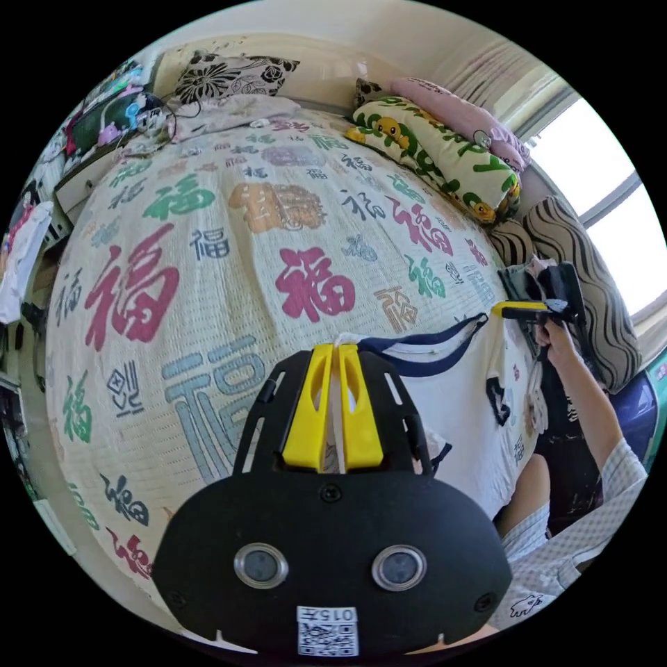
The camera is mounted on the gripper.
What's the range from the camera to the cream quilted bedspread at (230, 230) (centimetres)?

30.7 cm.

